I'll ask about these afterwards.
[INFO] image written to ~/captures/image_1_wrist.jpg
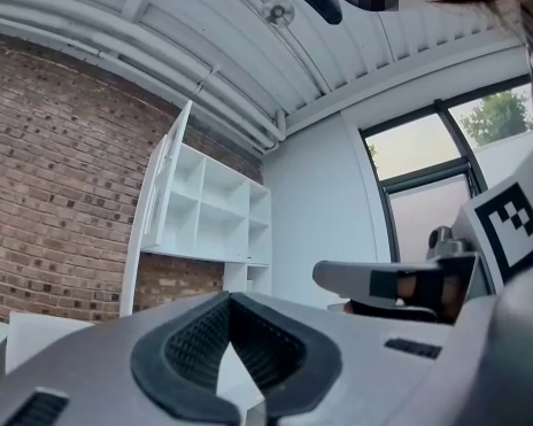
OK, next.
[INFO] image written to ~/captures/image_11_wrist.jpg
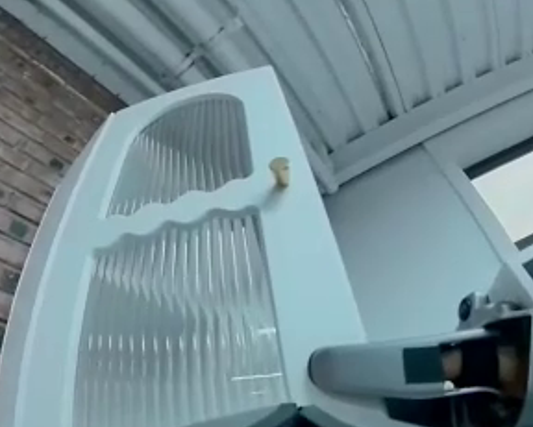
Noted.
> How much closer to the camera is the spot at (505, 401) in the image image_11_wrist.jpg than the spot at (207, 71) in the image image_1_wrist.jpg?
91.5 centimeters.
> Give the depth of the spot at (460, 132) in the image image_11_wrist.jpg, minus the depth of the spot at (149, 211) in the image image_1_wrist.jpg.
89.4 centimeters.
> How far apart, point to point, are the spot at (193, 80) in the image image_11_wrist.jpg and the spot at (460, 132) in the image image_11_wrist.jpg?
157.8 centimeters.
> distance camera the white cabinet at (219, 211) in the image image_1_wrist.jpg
110.4 centimeters.
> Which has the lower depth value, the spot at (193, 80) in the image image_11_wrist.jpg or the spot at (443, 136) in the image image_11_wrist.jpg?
The spot at (193, 80) in the image image_11_wrist.jpg.
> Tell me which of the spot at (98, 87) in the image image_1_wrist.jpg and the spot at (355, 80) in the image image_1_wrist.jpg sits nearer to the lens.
The spot at (98, 87) in the image image_1_wrist.jpg.
